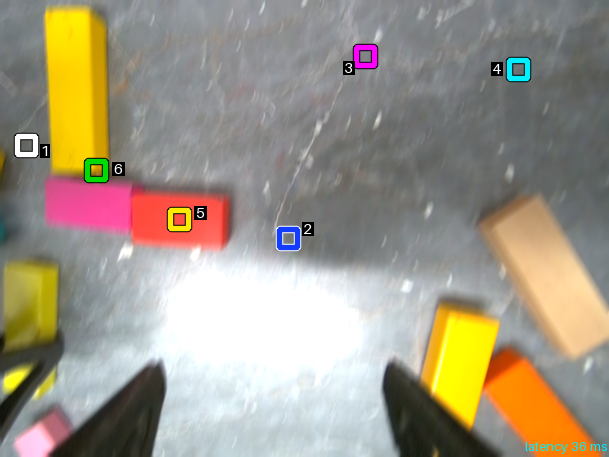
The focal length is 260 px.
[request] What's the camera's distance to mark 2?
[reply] 17.0 centimeters
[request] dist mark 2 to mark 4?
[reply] 16.5 centimeters
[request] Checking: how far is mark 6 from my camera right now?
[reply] 15.2 centimeters
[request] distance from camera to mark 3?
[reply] 16.0 centimeters
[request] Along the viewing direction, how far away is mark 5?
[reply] 15.4 centimeters
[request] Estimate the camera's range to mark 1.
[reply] 16.3 centimeters
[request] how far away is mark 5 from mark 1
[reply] 12.8 centimeters
